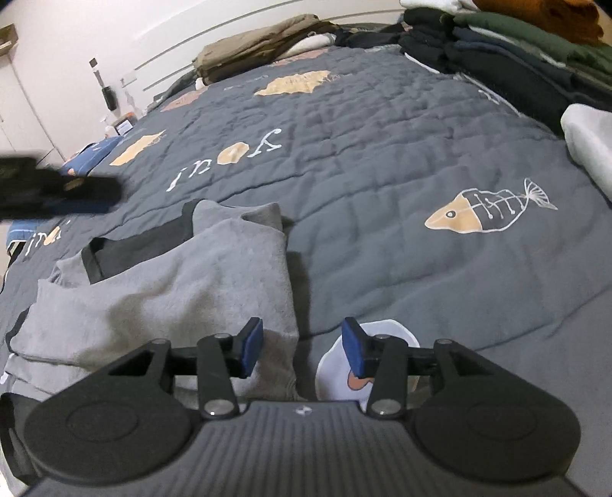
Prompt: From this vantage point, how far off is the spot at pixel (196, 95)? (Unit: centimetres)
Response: 107.4 cm.

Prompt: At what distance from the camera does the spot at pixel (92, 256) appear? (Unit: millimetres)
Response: 331 mm.

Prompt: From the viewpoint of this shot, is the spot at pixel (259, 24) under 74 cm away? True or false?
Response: False.

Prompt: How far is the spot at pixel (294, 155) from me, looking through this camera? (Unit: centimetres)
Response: 37.1 cm.

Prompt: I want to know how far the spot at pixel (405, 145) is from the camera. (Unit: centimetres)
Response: 31.1 cm.

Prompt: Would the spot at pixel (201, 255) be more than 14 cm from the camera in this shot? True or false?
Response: True.

